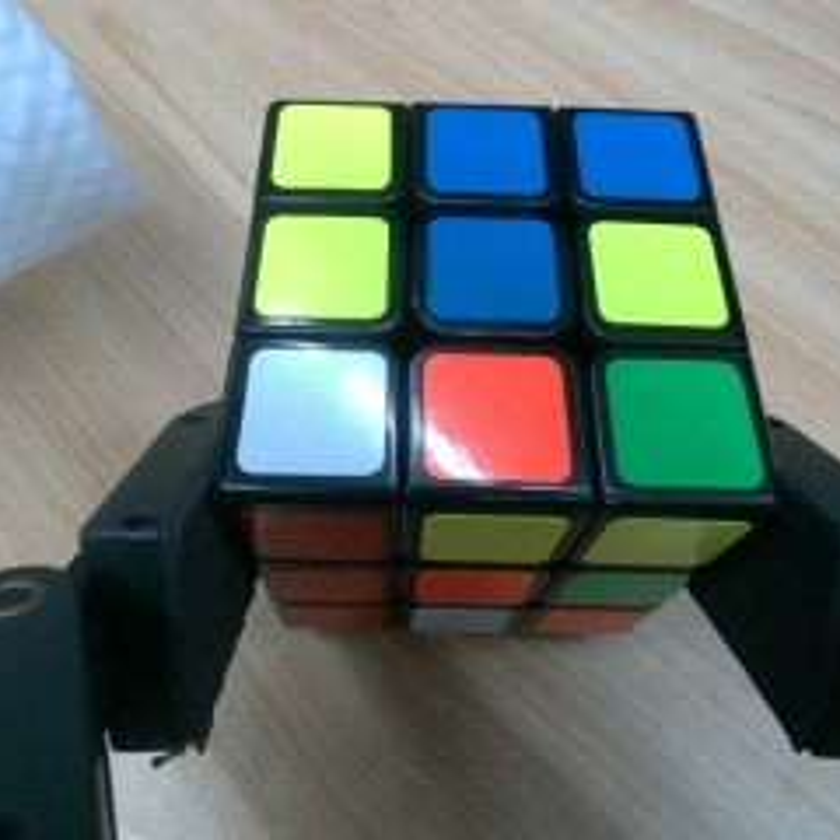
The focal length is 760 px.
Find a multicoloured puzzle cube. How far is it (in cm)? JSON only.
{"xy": [495, 467], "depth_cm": 6.6}
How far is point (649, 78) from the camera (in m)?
0.19
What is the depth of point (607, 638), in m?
0.13
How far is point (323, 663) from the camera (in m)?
0.13
